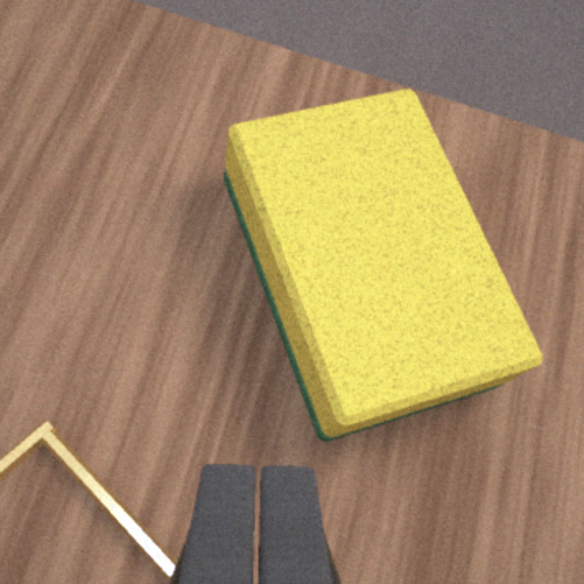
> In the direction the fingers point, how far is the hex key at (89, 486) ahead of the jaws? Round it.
around 2 inches
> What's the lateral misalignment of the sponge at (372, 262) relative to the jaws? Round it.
1 inch right
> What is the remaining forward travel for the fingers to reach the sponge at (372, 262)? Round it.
around 3 inches
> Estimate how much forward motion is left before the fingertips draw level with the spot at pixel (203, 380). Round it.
around 3 inches
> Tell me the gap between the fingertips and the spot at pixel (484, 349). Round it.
around 3 inches
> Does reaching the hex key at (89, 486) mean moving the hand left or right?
left
